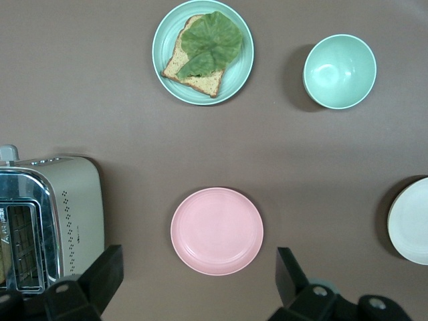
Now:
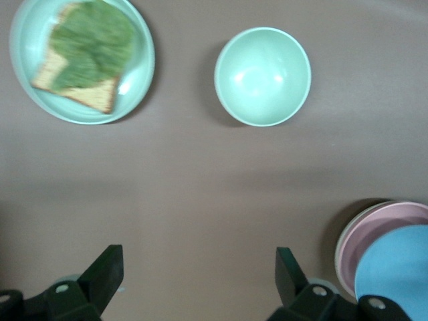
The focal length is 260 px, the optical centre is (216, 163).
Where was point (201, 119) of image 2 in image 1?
[283, 104]
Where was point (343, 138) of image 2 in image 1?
[396, 123]
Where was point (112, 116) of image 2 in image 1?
[216, 99]
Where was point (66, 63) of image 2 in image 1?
[189, 58]
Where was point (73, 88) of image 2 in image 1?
[192, 77]
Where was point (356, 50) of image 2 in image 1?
[409, 53]
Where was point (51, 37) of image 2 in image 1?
[180, 39]
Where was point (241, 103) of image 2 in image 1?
[317, 92]
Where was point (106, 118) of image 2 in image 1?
[212, 101]
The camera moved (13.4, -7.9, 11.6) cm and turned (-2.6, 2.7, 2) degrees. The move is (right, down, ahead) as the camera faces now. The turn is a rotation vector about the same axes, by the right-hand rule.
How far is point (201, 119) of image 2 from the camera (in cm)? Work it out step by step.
Match in image 1: (283, 104)
Lens distortion: small
Corrected for the turn = (283, 104) rotated by (2.6, -2.7, -2) degrees = (268, 90)
Parallax in x = 268 - 201 = 67 px
Pixels from centre = 268 - 216 = 52 px
Depth = (focal length * move right - pixels from centre * move ahead) / parallax = (260 * 13.4 - 52 * 11.6) / 67 = (3484 - 603.2) / 67 = 2880.8 / 67 = 43.0 cm
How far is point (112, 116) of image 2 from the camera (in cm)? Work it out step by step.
Match in image 1: (216, 99)
Lens distortion: small
Corrected for the turn = (216, 99) rotated by (2.6, -2.7, -2) degrees = (201, 86)
Parallax in x = 201 - 112 = 89 px
Pixels from centre = 201 - 216 = -15 px
Depth = (focal length * move right - pixels from centre * move ahead) / parallax = (260 * 13.4 - (-15) * 11.6) / 89 = (3484 - (-174)) / 89 = 3658 / 89 = 41.1 cm
